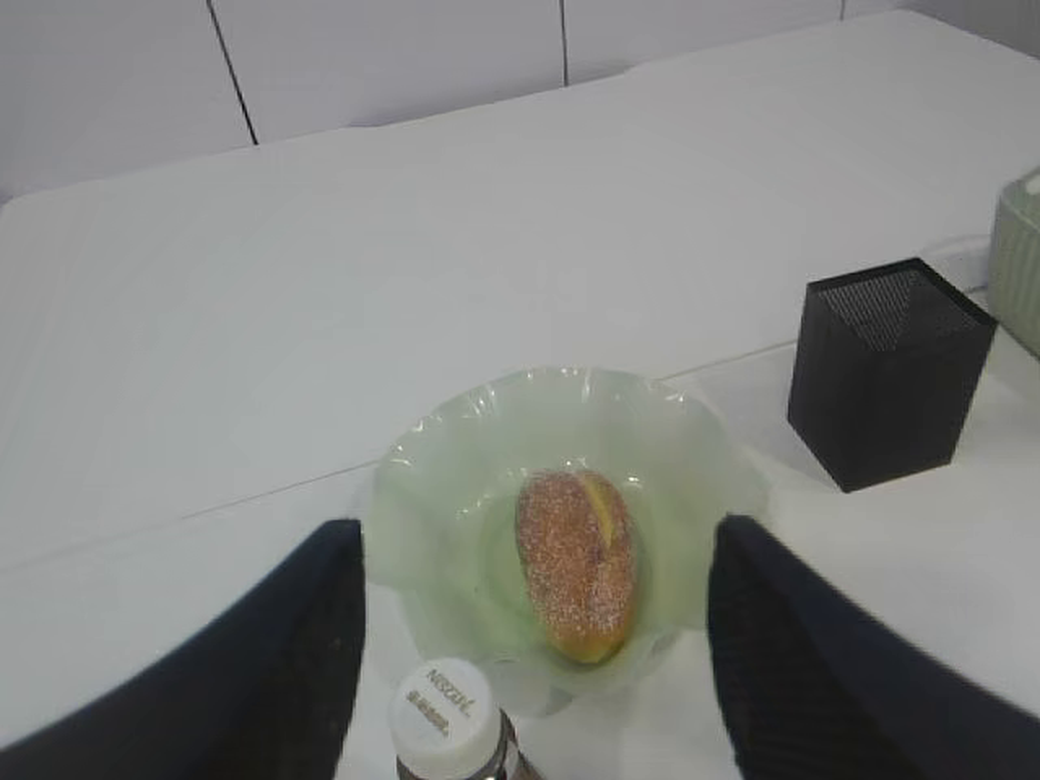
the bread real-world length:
0.10 metres
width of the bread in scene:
0.06 metres
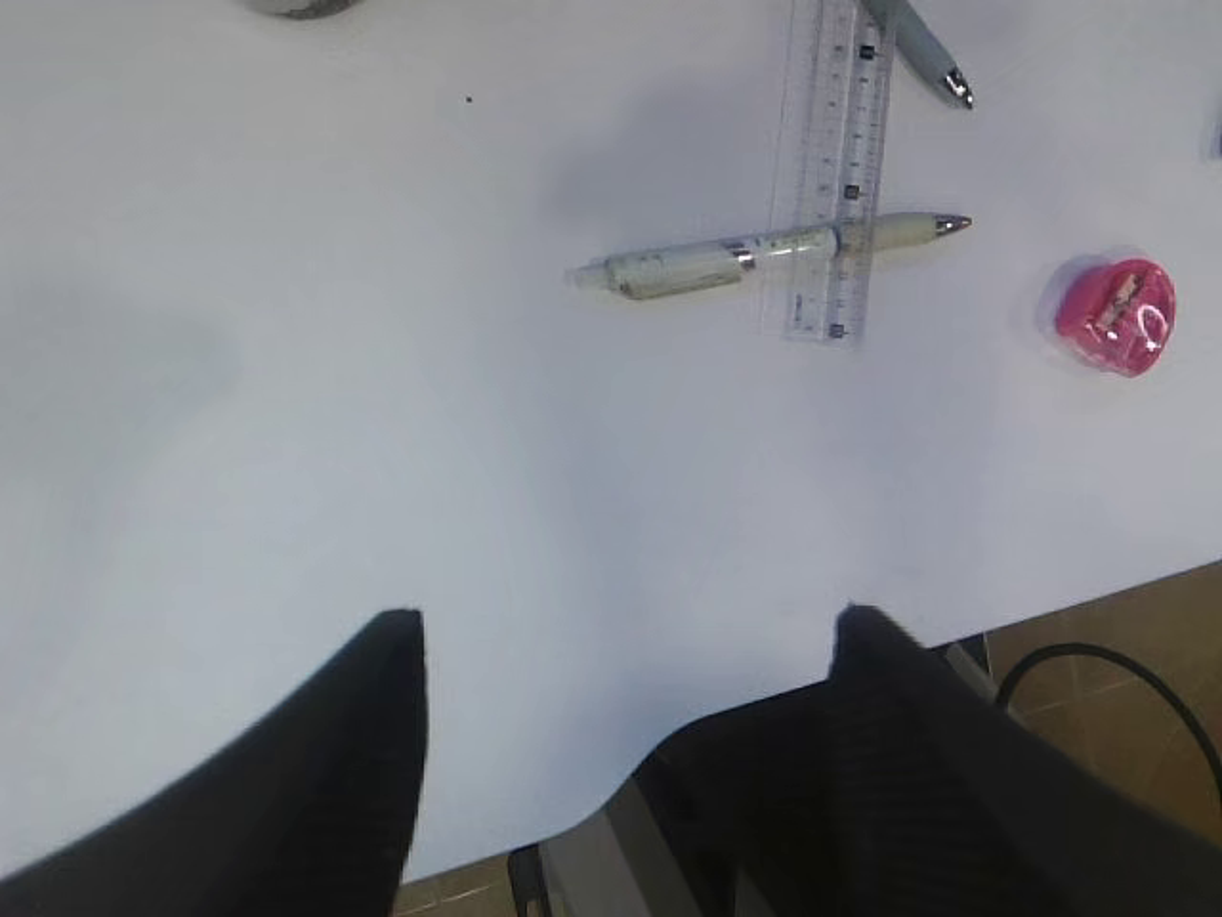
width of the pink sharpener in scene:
0.04 metres
